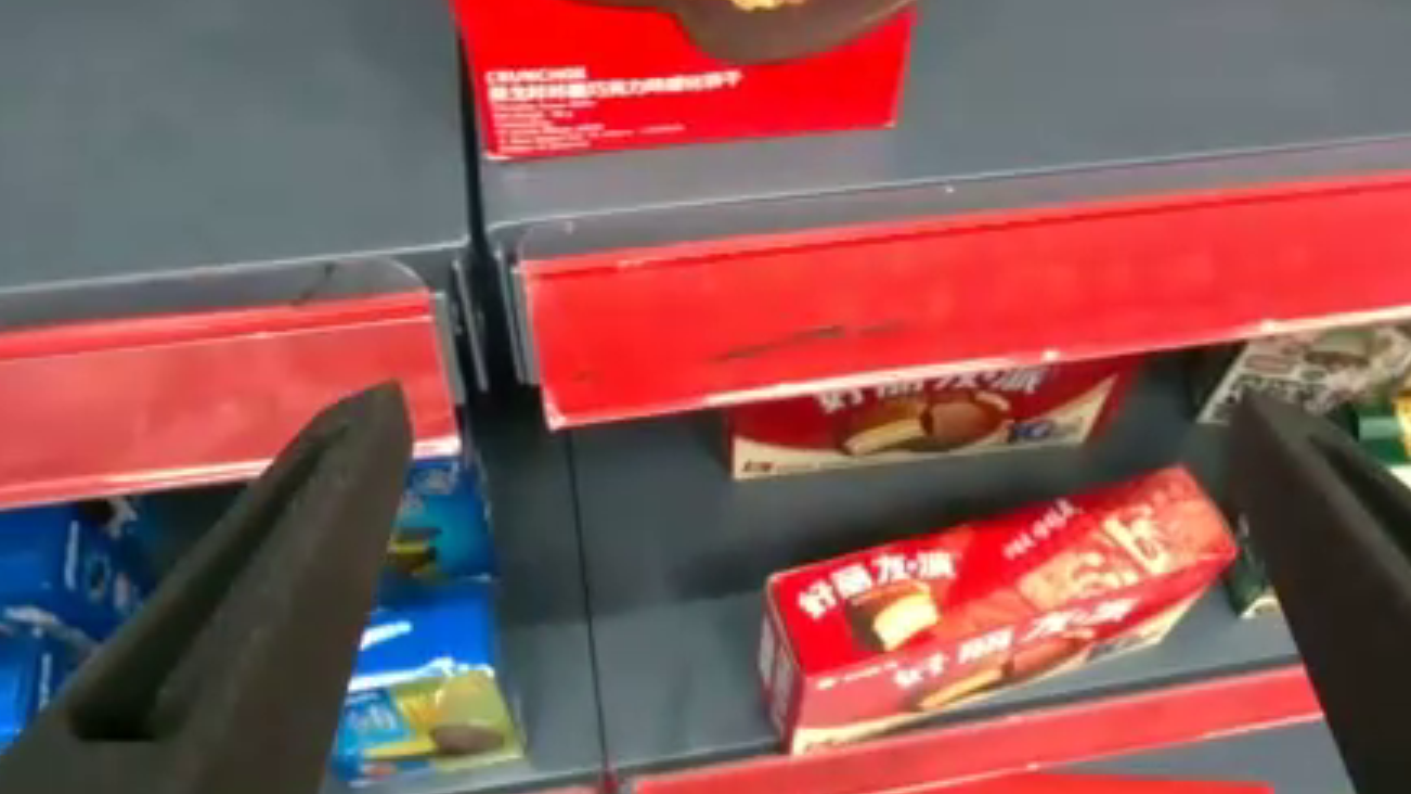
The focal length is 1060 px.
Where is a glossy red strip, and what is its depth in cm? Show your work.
Pixel: (859, 304)
Endpoints: (1156, 199), (1170, 344)
Size in pixels = √((1170 - 1156)² + (344 - 199)²) = 146 px
Real size ≈ 3.4 cm
Depth = focal length × real size / size in pixels = 1060 × 3.4 / 146 = 24.7 cm
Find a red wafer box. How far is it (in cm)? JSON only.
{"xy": [918, 623], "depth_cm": 47.7}
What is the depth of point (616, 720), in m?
0.547
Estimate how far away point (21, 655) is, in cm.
43.8
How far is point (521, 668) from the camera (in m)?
0.561
